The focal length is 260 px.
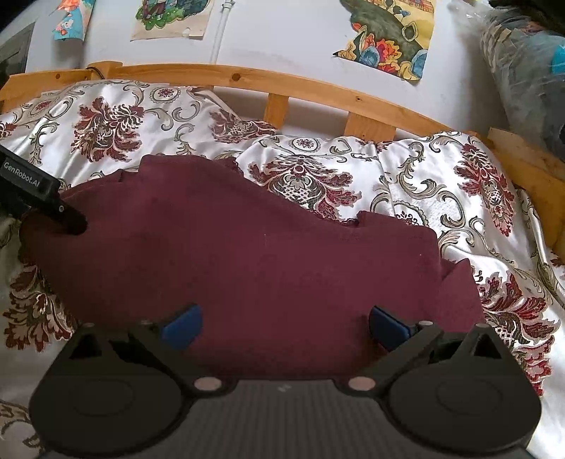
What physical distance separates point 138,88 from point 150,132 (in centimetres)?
14.5

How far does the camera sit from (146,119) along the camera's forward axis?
0.41 meters

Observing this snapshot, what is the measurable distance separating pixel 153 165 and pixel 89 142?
161mm

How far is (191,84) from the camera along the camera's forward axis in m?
0.52

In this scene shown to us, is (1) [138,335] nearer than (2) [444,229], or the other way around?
(1) [138,335]

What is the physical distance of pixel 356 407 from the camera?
4.8 cm

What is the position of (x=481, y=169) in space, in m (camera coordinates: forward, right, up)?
(0.367, 0.357, 0.141)

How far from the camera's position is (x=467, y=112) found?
0.53 metres

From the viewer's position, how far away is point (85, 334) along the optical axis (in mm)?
68

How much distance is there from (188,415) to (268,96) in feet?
2.07

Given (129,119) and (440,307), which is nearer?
(440,307)

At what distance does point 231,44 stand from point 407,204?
591 millimetres

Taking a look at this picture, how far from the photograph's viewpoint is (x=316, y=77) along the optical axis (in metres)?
0.56

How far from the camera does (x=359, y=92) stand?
1.677ft

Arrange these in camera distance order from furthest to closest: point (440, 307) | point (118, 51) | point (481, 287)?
point (118, 51)
point (481, 287)
point (440, 307)

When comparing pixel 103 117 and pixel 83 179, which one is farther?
pixel 103 117

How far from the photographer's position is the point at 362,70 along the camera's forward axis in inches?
21.04

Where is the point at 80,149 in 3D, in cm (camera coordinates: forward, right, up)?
(28.8, -31.3, 14.8)

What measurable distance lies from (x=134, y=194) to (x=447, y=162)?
0.48m

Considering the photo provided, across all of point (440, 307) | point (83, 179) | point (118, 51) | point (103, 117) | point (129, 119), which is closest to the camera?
point (440, 307)

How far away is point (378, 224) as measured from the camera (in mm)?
288

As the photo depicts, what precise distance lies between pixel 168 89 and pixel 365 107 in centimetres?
45.1

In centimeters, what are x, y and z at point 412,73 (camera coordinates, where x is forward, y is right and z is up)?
(51.5, 33.0, 45.0)
